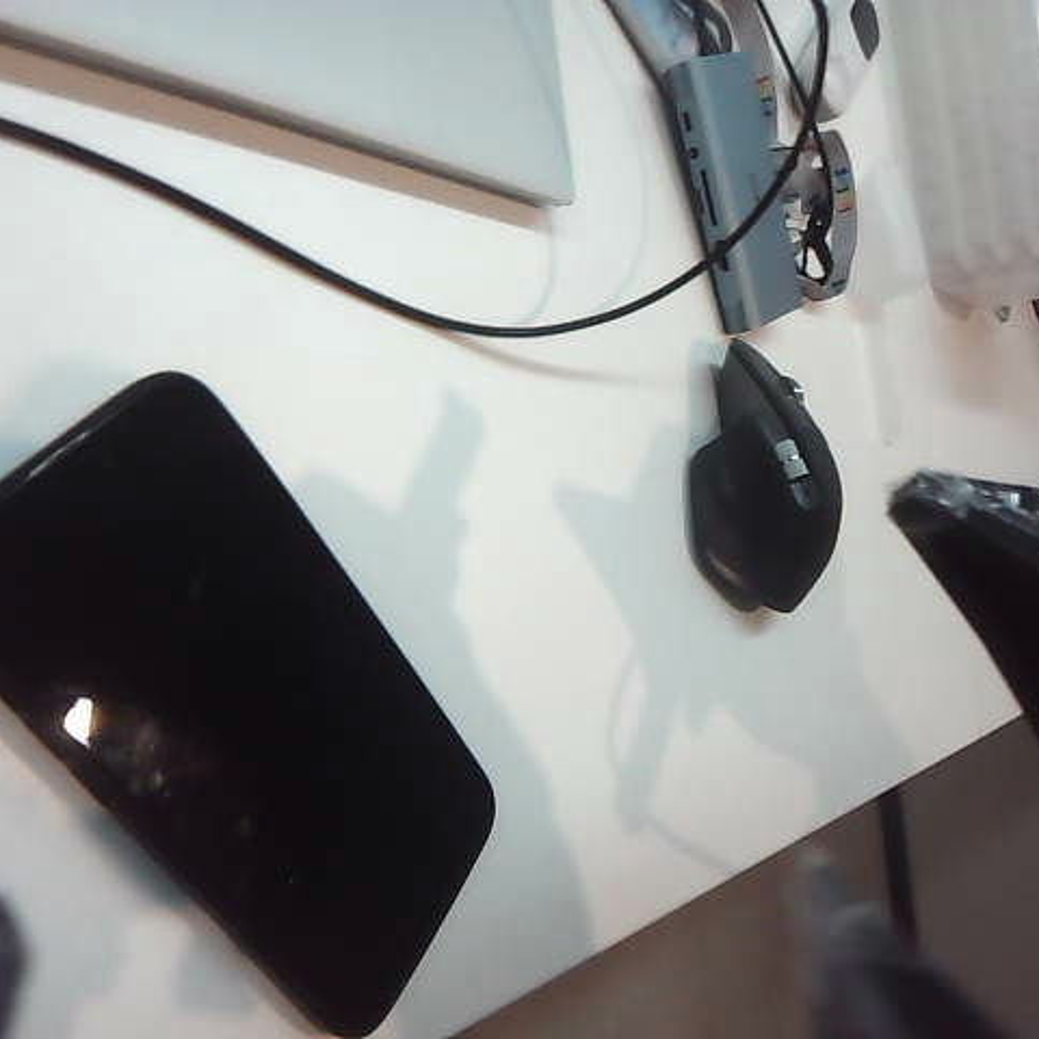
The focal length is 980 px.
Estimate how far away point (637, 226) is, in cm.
41.8
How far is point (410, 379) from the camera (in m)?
0.30
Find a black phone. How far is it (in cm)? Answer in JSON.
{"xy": [143, 594], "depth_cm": 21.5}
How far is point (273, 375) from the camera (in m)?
0.27
